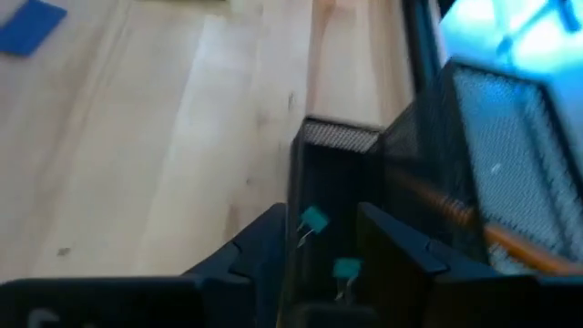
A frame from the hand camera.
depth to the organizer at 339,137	21.2 centimeters
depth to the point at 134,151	18.3 centimeters
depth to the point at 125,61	20.6 centimeters
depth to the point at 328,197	19.9 centimeters
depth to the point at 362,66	25.8 centimeters
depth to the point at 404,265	7.0 centimeters
